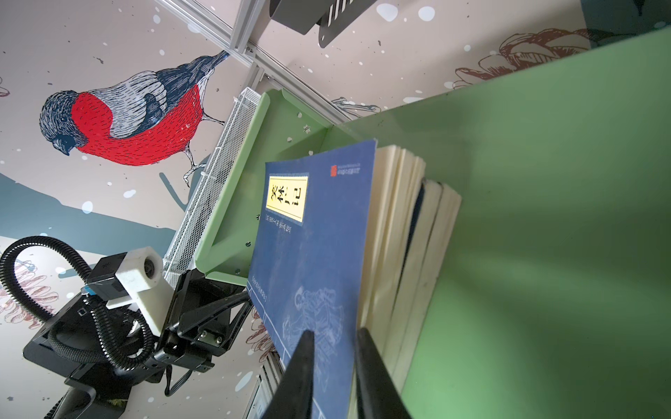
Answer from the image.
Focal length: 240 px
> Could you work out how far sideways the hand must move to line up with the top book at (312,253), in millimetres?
11 mm left, approximately.
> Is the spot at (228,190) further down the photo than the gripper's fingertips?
No.
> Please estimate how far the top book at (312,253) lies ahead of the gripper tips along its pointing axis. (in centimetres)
About 5.1 cm.
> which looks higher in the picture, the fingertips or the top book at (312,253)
The top book at (312,253) is higher in the picture.
